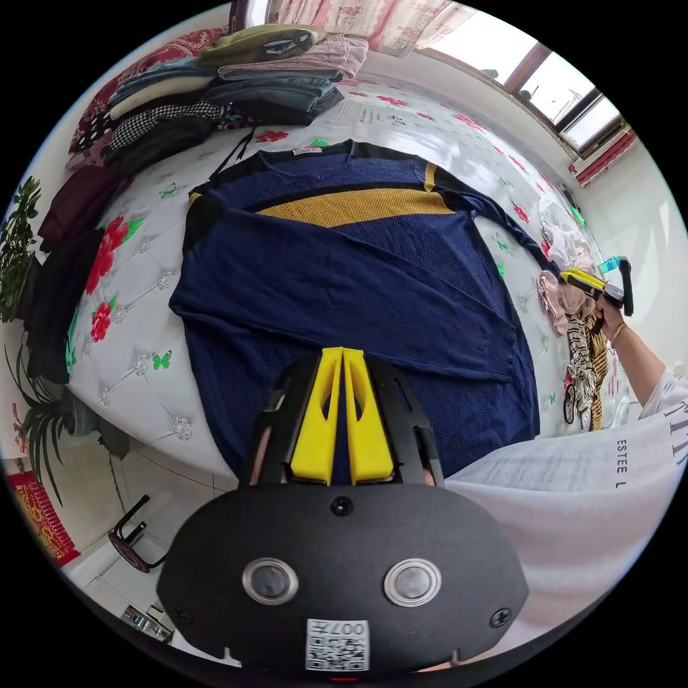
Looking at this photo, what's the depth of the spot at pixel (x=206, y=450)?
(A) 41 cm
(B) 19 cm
B
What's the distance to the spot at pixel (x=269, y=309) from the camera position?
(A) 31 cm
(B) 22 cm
B
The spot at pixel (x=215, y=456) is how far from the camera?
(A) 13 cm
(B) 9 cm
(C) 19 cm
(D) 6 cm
C
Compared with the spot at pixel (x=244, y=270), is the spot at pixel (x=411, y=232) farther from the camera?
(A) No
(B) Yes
B
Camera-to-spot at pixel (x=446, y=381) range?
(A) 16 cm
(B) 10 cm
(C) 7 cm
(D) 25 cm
D
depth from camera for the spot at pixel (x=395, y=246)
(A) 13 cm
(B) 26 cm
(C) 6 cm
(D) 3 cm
B
